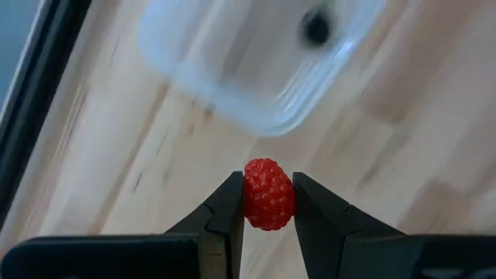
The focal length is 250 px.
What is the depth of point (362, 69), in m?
0.196
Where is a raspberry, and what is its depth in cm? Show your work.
Location: (267, 186)
Edge pixels: (267, 159), (270, 230)
Size in pixels = √((270 − 267)² + (230 − 159)²) = 71 px
Real size ≈ 2.8 cm
Distance from the camera = focal length × real size / size in pixels = 250 × 2.8 / 71 = 9.9 cm
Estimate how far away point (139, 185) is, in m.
0.227
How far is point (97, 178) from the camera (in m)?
0.231
